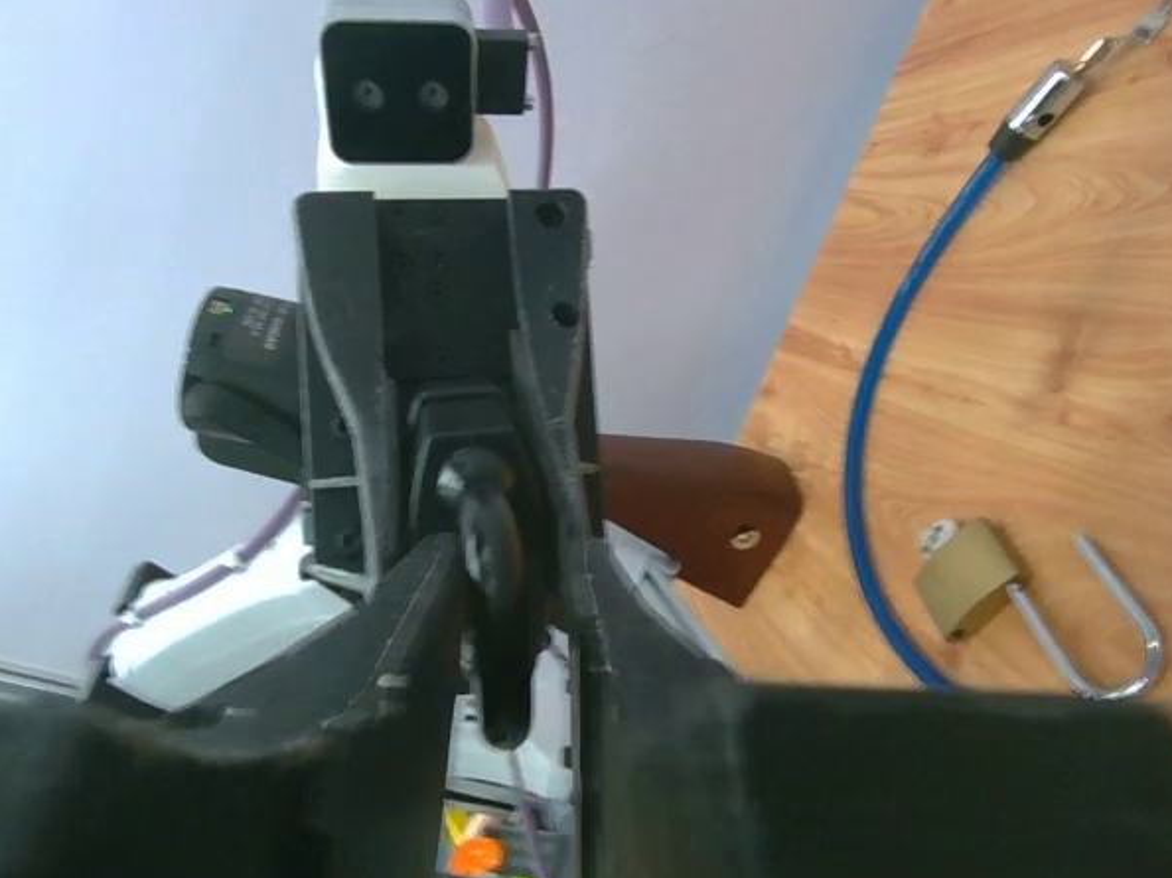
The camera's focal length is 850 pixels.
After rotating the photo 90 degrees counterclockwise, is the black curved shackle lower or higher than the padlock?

lower

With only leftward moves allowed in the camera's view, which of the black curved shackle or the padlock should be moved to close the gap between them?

the padlock

